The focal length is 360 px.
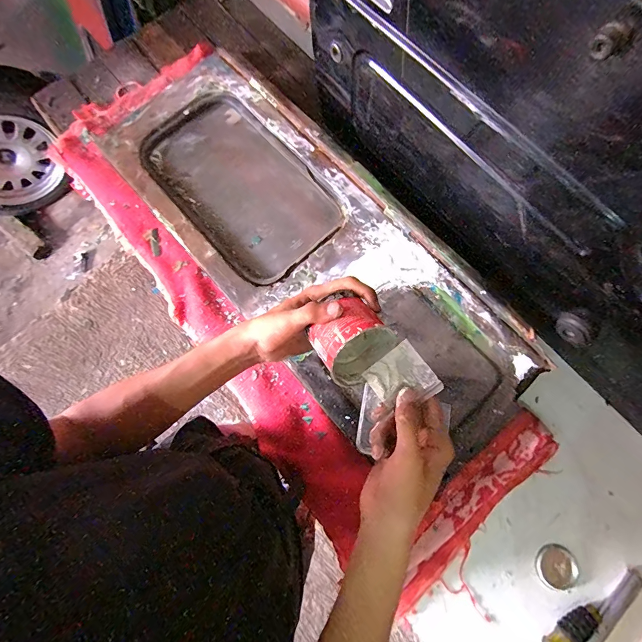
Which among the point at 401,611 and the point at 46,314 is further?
the point at 46,314

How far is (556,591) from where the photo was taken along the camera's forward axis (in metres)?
0.63

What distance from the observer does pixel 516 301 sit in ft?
2.17

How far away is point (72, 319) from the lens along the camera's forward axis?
4.685 feet

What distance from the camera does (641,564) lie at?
63.9cm

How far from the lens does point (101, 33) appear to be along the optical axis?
150.7 cm

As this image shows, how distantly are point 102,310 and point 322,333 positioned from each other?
1428 millimetres

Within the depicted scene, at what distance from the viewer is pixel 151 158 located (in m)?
0.78

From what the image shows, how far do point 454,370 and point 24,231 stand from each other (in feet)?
6.24

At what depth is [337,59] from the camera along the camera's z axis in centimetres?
67.1

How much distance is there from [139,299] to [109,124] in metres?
0.74

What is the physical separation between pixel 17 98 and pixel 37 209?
0.49m

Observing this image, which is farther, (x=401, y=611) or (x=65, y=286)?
(x=65, y=286)

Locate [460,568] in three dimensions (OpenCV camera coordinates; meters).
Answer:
(0.247, 0.439, 0.640)

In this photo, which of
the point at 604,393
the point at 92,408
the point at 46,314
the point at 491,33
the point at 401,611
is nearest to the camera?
the point at 92,408

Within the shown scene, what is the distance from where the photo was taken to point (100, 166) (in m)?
0.83

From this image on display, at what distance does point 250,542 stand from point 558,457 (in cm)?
58.6

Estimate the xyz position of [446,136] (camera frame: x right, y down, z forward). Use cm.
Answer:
(22.4, -33.1, 64.8)

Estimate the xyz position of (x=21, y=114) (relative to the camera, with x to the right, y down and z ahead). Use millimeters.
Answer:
(-1092, -753, 1319)

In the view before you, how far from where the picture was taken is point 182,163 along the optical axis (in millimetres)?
797

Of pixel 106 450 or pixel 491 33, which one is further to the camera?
pixel 491 33

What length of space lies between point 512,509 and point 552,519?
0.08 m

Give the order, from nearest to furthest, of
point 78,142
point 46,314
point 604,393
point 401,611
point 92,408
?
1. point 92,408
2. point 401,611
3. point 604,393
4. point 78,142
5. point 46,314
